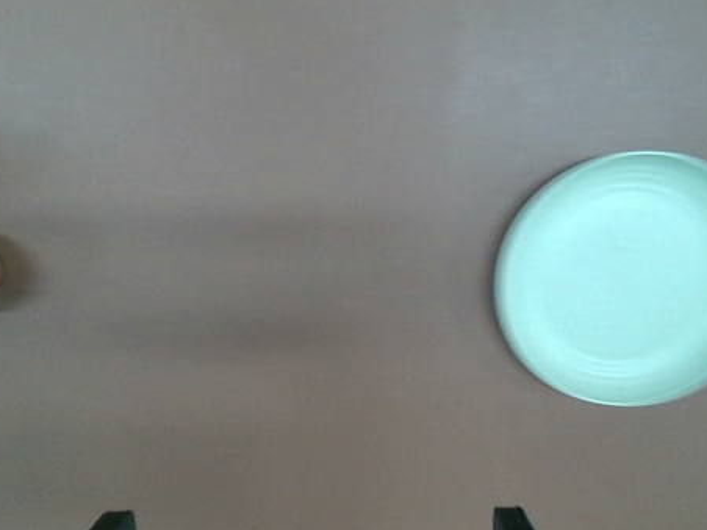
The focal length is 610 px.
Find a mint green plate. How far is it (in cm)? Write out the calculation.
Location: (638, 269)
Endpoints: (636, 152), (636, 405)
Span in pixels = 405 - 152 = 253 px
Real span ~ 22.3 cm
Depth = focal length * real span / span in pixels = 610 * 22.3 / 253 = 53.8 cm
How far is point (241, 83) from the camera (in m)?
0.534
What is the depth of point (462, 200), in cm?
53.7
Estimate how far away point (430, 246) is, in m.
0.549
